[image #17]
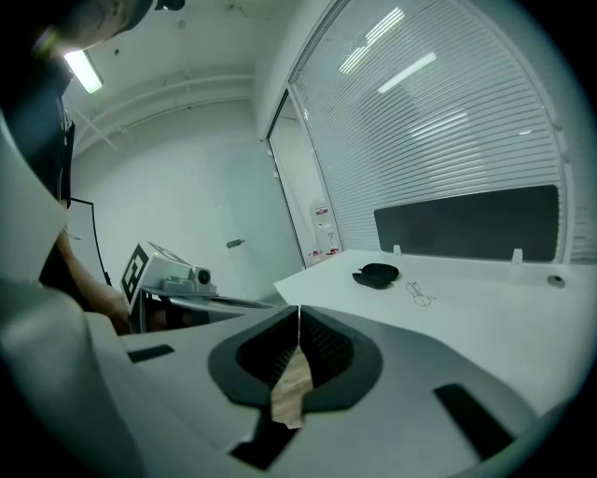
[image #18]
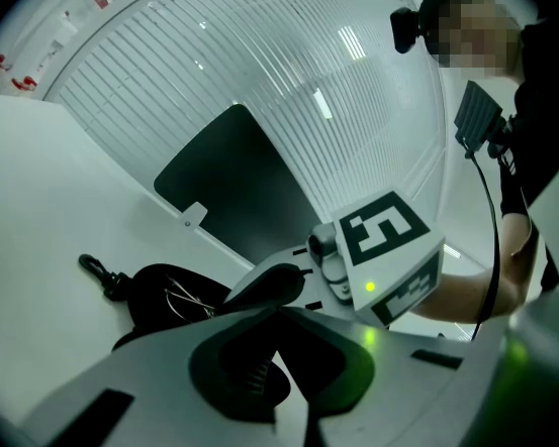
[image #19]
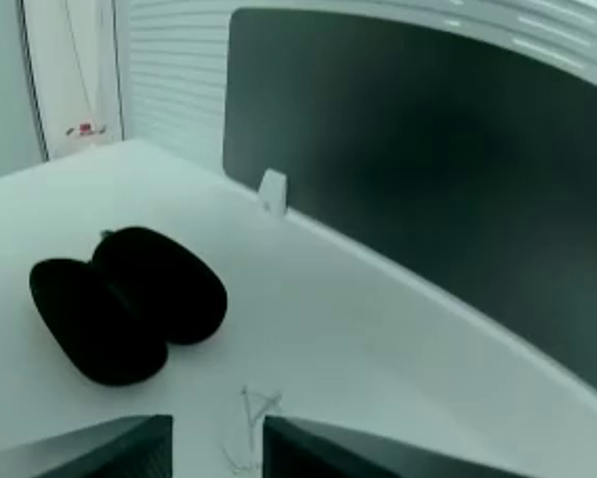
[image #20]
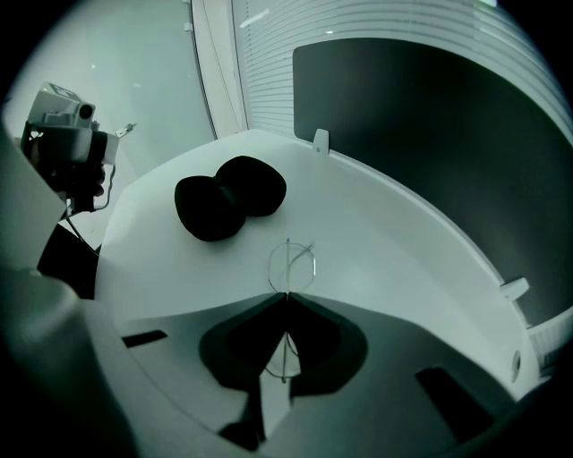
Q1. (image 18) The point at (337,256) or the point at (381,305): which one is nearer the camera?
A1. point at (381,305)

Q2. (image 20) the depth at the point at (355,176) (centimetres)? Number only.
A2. 21

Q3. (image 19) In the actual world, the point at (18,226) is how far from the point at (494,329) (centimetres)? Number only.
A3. 57

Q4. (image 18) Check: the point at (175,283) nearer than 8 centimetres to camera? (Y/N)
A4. N.

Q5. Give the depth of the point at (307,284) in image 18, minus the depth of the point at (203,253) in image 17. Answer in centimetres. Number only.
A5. -131

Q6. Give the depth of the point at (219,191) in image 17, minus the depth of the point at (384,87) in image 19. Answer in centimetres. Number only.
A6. 120

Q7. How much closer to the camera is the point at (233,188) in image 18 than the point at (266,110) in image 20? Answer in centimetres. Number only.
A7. 8

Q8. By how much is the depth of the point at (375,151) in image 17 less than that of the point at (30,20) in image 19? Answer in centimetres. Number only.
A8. 27

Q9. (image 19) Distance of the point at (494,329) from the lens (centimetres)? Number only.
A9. 31

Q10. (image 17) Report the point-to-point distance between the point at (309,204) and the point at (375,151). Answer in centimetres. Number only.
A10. 154

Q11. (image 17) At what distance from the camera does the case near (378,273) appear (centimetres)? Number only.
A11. 51

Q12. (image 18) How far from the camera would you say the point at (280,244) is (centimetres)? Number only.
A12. 42

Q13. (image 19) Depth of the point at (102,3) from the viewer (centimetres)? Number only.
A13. 48

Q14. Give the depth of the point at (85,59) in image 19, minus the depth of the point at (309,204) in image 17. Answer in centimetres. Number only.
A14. -84

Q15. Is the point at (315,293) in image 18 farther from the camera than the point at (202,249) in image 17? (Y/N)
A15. N.

